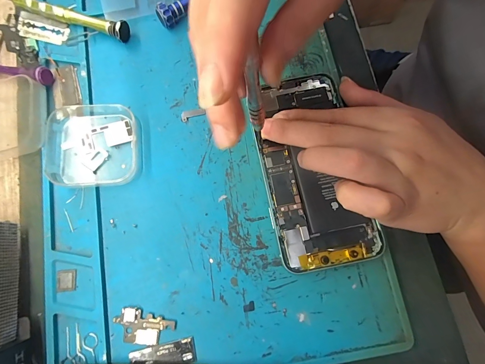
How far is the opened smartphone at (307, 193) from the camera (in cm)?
20.8
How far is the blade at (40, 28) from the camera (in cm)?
23.4
